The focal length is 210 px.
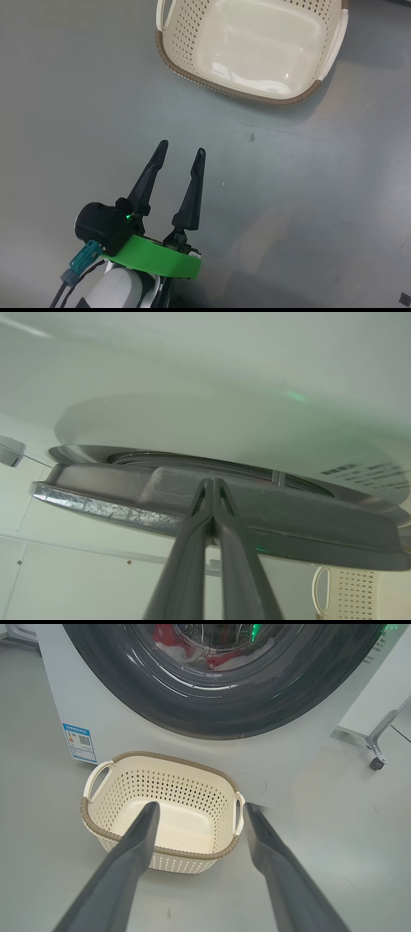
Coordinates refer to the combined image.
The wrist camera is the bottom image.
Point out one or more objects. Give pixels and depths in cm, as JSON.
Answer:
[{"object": "washing machine", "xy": [93, 709], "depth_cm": 46.9}, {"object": "blue label sticker", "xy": [79, 742], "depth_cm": 54.1}]

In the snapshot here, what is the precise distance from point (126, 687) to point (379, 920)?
31.35 inches

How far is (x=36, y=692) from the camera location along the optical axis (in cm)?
83.8

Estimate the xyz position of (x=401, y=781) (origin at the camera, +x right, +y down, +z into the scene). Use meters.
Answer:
(0.999, 0.015, 1.039)

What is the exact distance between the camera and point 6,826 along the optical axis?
0.448m

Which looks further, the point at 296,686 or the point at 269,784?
the point at 269,784

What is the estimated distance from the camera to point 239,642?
406 millimetres

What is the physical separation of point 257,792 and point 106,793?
384 mm

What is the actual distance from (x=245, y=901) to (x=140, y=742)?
1.461ft

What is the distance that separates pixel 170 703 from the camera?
40.0 cm

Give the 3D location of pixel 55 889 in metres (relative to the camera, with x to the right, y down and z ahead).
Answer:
(-0.293, 0.218, 0.387)

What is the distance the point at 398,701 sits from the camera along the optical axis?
961 millimetres

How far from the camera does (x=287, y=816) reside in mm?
674

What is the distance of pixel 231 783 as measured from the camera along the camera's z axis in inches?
19.37

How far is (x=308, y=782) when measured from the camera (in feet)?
2.739

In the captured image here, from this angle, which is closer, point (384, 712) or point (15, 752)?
point (15, 752)

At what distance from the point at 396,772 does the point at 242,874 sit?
1.136m

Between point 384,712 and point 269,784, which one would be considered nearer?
point 269,784
